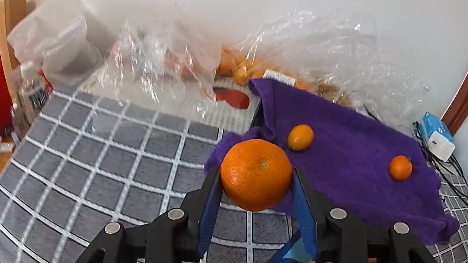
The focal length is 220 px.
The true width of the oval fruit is 3 centimetres.
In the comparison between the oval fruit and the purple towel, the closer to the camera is the oval fruit.
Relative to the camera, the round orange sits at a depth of 28 centimetres.
